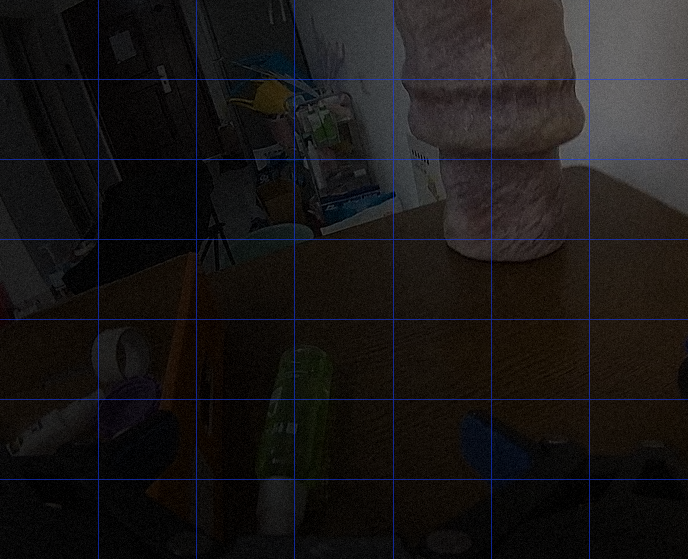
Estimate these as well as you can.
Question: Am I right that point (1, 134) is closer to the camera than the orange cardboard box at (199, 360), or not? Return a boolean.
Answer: False

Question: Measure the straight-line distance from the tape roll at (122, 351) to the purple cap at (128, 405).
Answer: In the real scene, the tape roll at (122, 351) and the purple cap at (128, 405) are separated by 4.7cm, point to point.

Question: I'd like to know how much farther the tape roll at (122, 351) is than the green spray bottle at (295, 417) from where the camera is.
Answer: From the viewpoint, the tape roll at (122, 351) is farther than the green spray bottle at (295, 417) by approximately 7.4cm.

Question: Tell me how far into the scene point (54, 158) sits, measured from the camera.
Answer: The estimated depth of point (54, 158) from the camera is 289.4cm.

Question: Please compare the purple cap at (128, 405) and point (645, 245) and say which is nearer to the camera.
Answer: When the purple cap at (128, 405) and point (645, 245) are compared by distance to the camera, the closer is the purple cap at (128, 405).

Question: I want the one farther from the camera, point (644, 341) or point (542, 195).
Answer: Given point (644, 341) and point (542, 195), the farther one from the lens is point (542, 195).

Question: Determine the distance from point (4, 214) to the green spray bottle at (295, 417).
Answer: The estimated distance from the green spray bottle at (295, 417) to point (4, 214) is 266.6cm.

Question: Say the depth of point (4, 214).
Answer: Point (4, 214) lies at roughly 199.3cm from the camera.

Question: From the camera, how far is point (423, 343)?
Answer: The depth at point (423, 343) is 27.6cm.

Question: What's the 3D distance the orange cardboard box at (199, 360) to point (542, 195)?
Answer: Straight-line distance, the orange cardboard box at (199, 360) to point (542, 195): 25.7cm.

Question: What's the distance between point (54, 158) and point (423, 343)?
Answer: The distance of point (54, 158) from point (423, 343) is about 365.1cm.

